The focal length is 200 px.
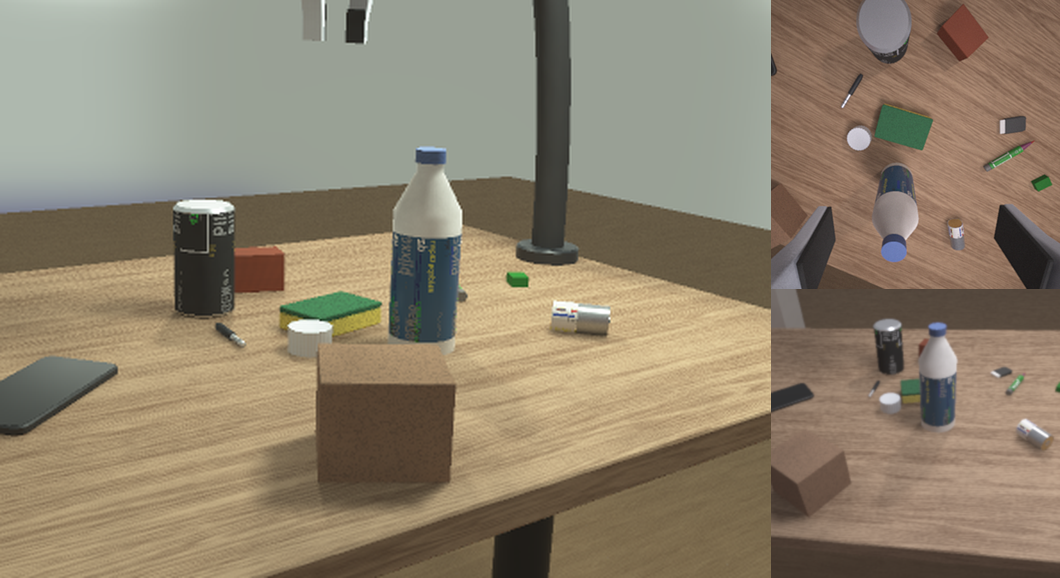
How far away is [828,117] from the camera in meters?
0.376

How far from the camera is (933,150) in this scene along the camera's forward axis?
41.1 cm

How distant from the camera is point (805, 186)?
1.348 feet

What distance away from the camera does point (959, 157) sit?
1.377ft

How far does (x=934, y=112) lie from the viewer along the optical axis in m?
0.390

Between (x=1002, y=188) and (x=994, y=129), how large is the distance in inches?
5.30

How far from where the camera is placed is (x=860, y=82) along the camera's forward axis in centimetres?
35.8

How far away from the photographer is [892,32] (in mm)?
238

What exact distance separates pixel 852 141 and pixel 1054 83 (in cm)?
39.0

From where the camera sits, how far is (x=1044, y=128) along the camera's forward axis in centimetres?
41.6

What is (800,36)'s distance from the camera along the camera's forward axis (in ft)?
1.099

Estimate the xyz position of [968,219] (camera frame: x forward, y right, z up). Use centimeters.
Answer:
(46.3, 12.0, -17.2)

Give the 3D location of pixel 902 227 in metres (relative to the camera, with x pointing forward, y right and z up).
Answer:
(0.251, -0.017, -0.107)

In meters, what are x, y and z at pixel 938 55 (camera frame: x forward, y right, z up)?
(0.363, 0.040, 0.158)
